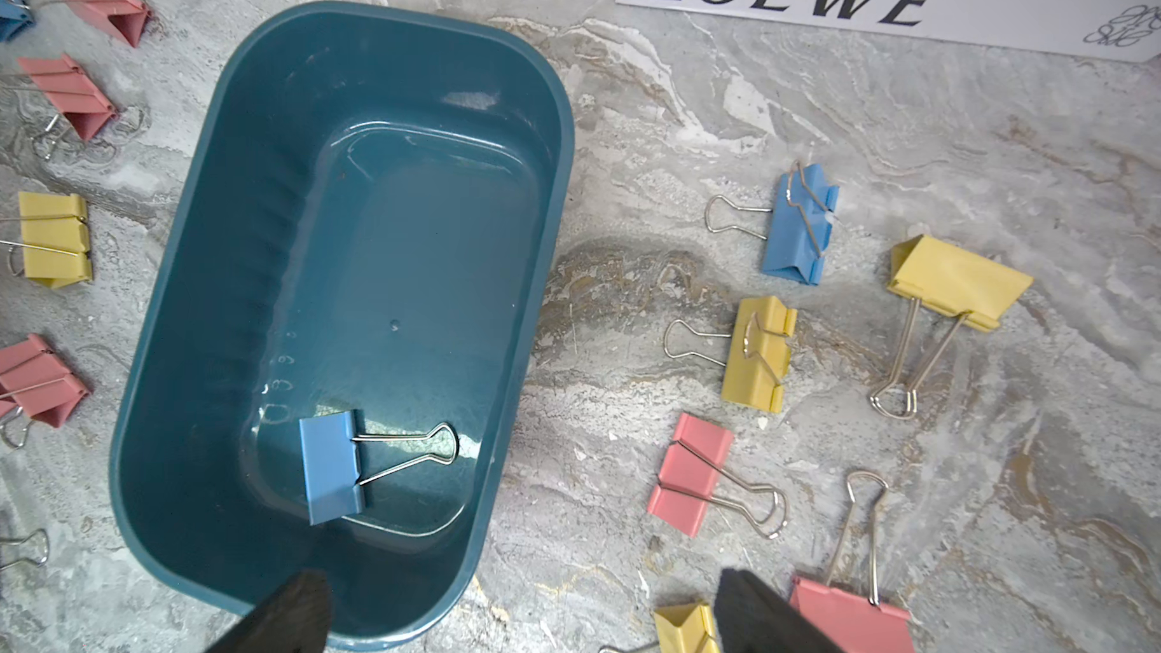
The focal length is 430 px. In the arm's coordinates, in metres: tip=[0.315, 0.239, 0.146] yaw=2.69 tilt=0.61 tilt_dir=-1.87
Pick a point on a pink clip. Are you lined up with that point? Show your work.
Pink clip: pixel (61, 77)
Where the gripper would land if it went straight down: (554, 488)
Gap right in the image ≈ -0.307 m
Gap up in the image ≈ 0.227 m
Image right, in the arm's axes = (cos(yaw), sin(yaw)) = (cos(2.69), sin(2.69)) = (-0.900, 0.436)
Image up, in the arm's axes = (-sin(yaw), cos(yaw)) = (-0.436, -0.900)
Move = gap right × image right + gap up × image up = -0.307 × (-0.900, 0.436) + 0.227 × (-0.436, -0.900) = (0.177, -0.338) m
Target = tip + move = (0.315, 0.239) + (0.177, -0.338) = (0.492, -0.099) m
Length of the move = √(0.177² + (-0.338)²) = 0.382 m
Lined up (within 0.02 m)? 0.382 ≥ 0.02, so no
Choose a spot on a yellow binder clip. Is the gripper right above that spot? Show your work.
Yellow binder clip: pixel (942, 276)
Where the gripper would land if it went straight down: (554, 488)
Gap right in the image ≈ 0.190 m
Gap up in the image ≈ 0.101 m
Image right, in the arm's axes = (cos(yaw), sin(yaw)) = (cos(2.69), sin(2.69)) = (-0.900, 0.436)
Image up, in the arm's axes = (-sin(yaw), cos(yaw)) = (-0.436, -0.900)
Move = gap right × image right + gap up × image up = 0.190 × (-0.900, 0.436) + 0.101 × (-0.436, -0.900) = (-0.215, -0.008) m
Target = tip + move = (0.315, 0.239) + (-0.215, -0.008) = (0.100, 0.231) m
Length of the move = √((-0.215)² + (-0.008)²) = 0.215 m
Lined up (within 0.02 m)? 0.215 ≥ 0.02, so no
